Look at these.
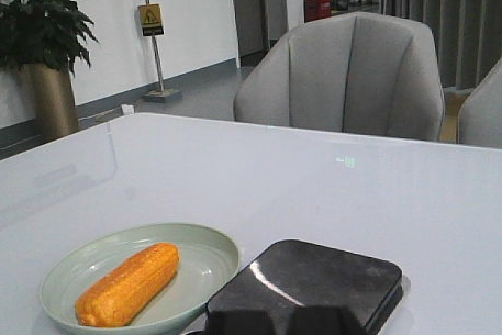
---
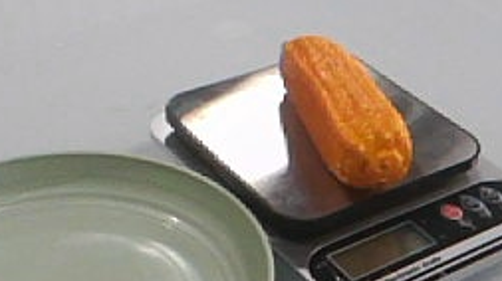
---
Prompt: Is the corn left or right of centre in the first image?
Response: left

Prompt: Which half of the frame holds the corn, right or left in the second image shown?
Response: right

